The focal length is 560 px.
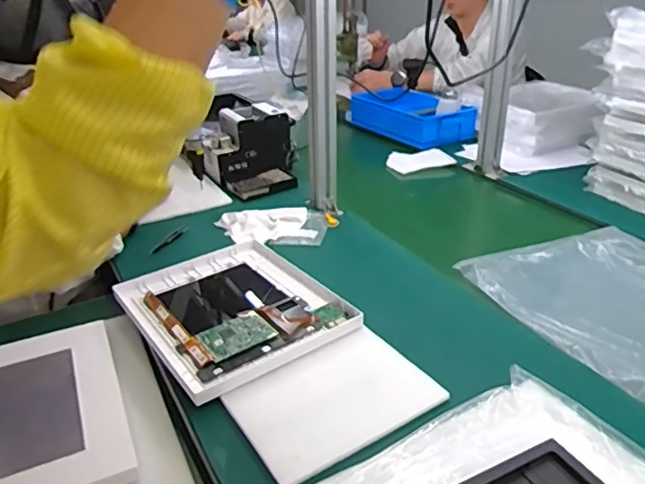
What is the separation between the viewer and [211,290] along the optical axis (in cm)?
125.6

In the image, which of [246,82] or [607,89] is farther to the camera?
[246,82]

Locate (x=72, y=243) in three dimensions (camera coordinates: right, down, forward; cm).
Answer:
(-15.5, 0.1, 34.9)

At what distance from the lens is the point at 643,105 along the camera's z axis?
40.14 inches

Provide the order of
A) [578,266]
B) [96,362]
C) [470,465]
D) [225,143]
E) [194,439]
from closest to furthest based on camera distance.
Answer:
[470,465] → [194,439] → [96,362] → [578,266] → [225,143]

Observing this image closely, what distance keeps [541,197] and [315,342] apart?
733 mm

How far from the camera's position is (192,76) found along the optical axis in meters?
0.343

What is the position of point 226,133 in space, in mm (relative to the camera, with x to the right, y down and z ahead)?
(-220, -248, 1284)

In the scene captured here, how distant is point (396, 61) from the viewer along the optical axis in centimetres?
215.9

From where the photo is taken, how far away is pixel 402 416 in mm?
628

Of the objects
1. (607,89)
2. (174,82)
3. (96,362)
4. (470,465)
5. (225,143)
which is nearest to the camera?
(174,82)

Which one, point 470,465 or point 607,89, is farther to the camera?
point 607,89

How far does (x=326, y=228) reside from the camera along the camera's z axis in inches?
41.93

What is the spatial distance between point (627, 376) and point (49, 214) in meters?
0.642

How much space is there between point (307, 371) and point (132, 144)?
0.431 metres

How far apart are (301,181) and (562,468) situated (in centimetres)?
88.0

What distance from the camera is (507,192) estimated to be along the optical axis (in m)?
1.283

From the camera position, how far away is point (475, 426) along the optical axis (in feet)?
1.974

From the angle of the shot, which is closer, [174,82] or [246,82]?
[174,82]

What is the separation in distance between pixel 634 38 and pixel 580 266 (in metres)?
0.434

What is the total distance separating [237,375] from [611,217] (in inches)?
33.15

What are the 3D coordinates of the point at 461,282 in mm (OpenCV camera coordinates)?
(221, 63, 889)

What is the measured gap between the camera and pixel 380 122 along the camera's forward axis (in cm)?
160.6
